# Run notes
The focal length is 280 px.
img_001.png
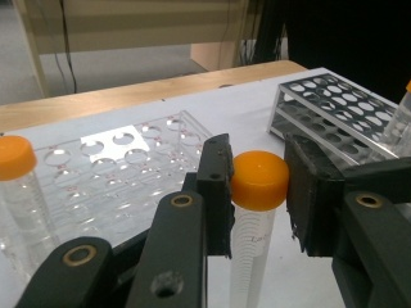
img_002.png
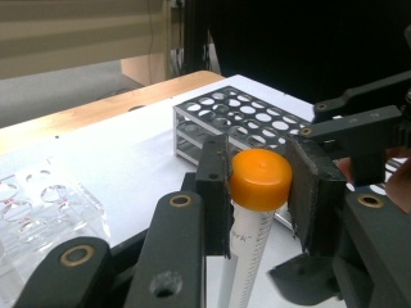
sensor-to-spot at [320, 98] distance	1.2 metres
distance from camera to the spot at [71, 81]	2.1 metres
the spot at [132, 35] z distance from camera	1.6 metres
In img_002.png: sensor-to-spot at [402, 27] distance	0.8 metres
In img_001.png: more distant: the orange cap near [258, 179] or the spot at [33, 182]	The spot at [33, 182]
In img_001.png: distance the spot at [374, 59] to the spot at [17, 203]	1.3 metres
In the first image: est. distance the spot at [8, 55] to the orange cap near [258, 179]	2.6 metres
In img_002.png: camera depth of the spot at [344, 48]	1.0 metres
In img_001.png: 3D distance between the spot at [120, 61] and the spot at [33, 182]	2.2 metres
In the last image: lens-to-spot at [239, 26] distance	1.3 metres
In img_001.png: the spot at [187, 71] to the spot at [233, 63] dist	0.4 metres
